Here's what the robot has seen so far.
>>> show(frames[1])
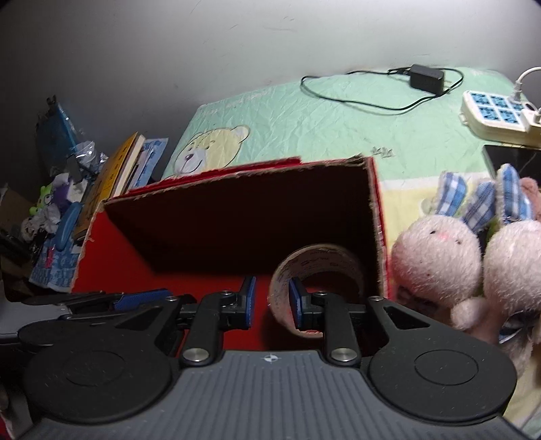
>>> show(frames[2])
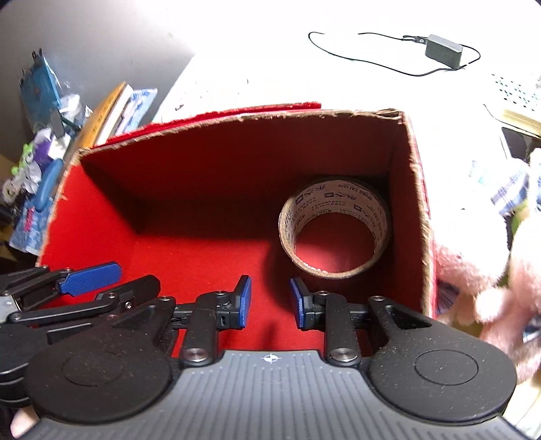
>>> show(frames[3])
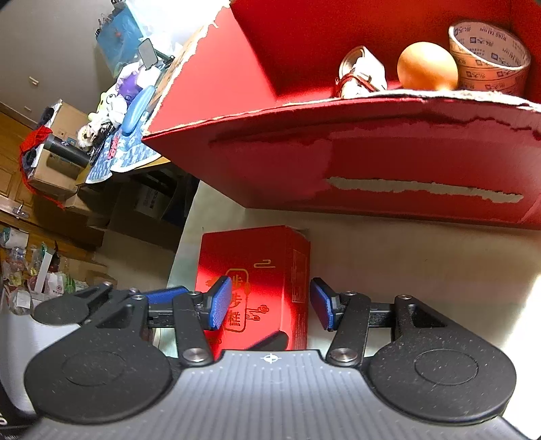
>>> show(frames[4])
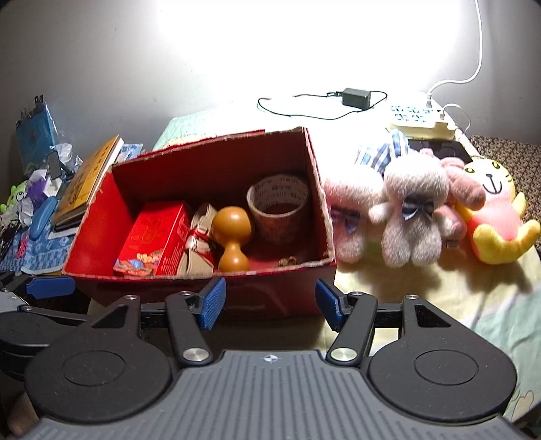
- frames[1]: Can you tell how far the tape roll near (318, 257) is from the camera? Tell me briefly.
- Looks like 0.229 metres.
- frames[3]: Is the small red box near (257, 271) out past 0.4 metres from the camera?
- no
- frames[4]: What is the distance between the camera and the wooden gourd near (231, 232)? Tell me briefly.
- About 0.319 metres from the camera.
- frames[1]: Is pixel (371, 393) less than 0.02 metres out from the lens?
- no
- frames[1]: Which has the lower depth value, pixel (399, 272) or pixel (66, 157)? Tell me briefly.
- The closer one is pixel (399, 272).
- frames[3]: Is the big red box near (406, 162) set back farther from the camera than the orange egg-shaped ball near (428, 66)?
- no
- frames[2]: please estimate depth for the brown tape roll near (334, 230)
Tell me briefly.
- Close to 0.240 metres.
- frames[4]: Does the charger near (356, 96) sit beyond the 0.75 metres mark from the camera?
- no
